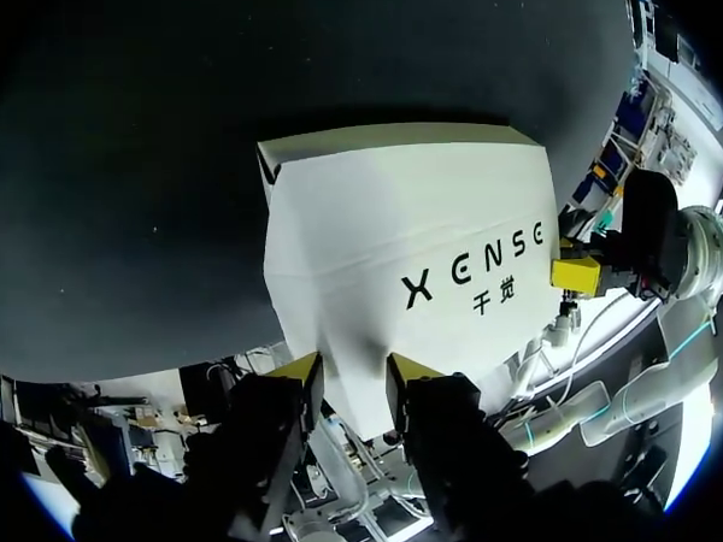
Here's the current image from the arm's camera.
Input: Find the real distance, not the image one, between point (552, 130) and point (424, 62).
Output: roughly 229mm
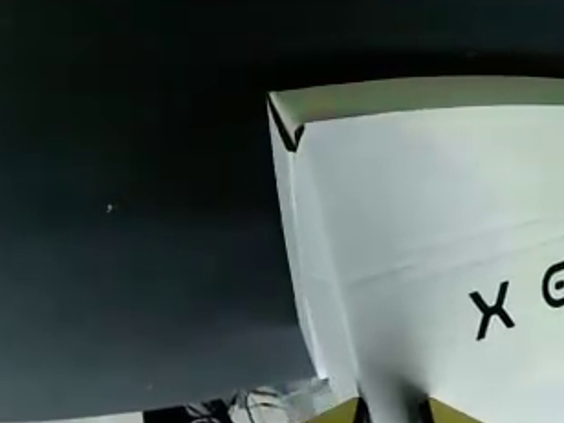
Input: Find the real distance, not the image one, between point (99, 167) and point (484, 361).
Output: roughly 151mm
